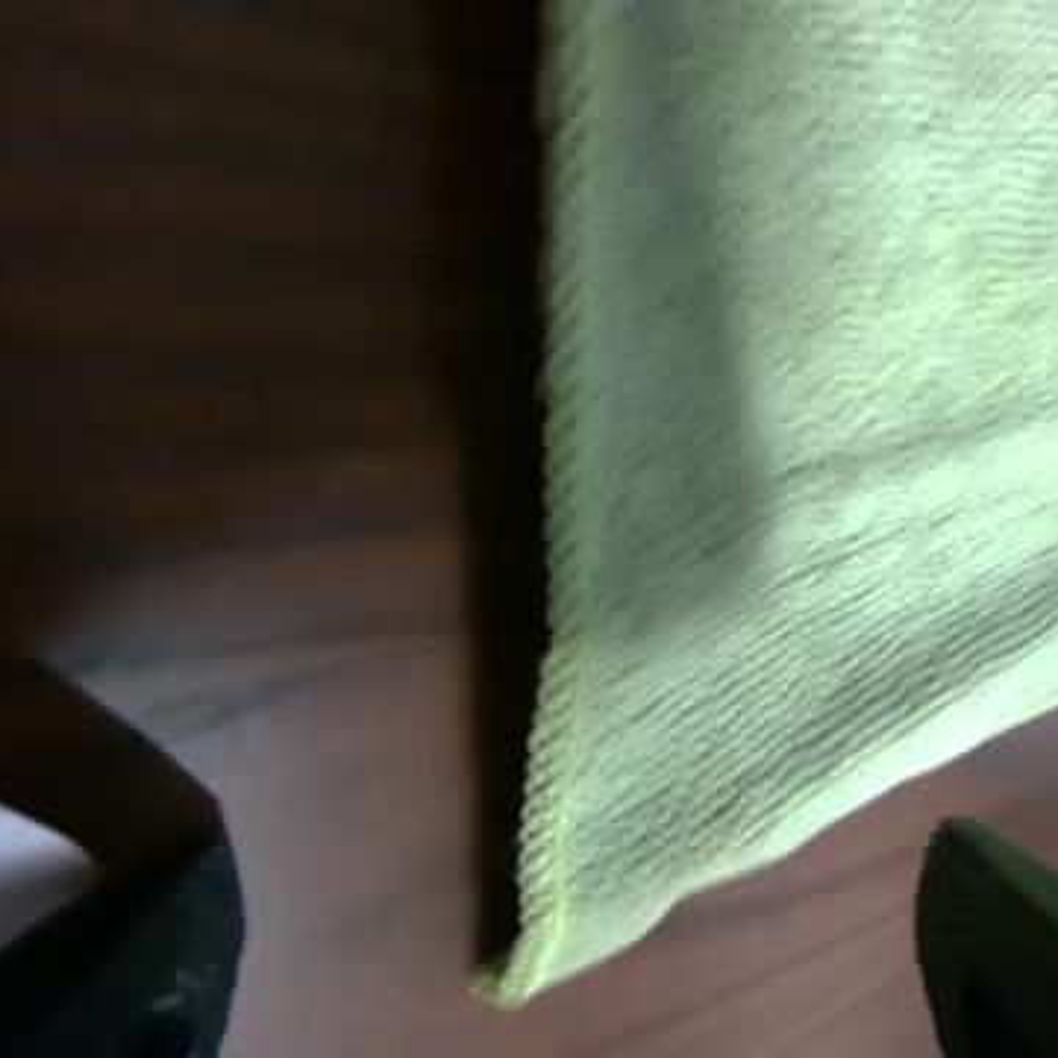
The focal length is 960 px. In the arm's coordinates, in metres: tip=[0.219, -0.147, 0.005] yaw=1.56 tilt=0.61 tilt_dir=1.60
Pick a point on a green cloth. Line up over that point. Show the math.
Green cloth: pixel (1018, 268)
Spot straight below the gripper: (455, 766)
Error right in the picture ≈ 0.087 m
Error up in the picture ≈ 0.049 m
Picture right, in the arm's axes = (cos(yaw), sin(yaw)) = (cos(1.56), sin(1.56)) = (0.011, 1.000)
Picture up, in the arm's axes = (-sin(yaw), cos(yaw)) = (-1.000, 0.011)
Move = error right * picture right + error up * picture up = 0.087 * (0.011, 1.000) + 0.049 * (-1.000, 0.011) = (-0.048, 0.088) m
New position = tip + move = (0.219, -0.147) + (-0.048, 0.088) = (0.171, -0.059) m
Distance to move = sqrt((-0.048)^2 + 0.088^2) = 0.100 m
Already lined up (within 0.02 m)? 0.100 >= 0.02, so no
